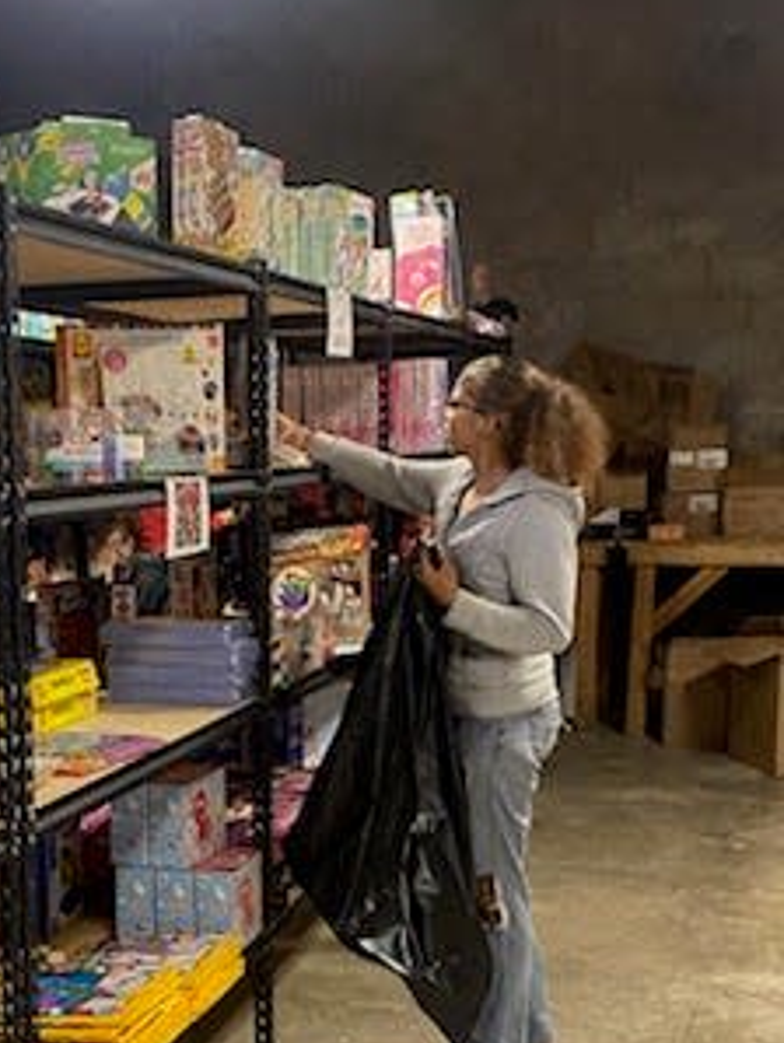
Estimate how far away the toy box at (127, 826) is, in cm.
373.4
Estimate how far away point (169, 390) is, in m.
3.484
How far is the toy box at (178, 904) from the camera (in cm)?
371.9
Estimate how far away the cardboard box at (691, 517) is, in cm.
839.8
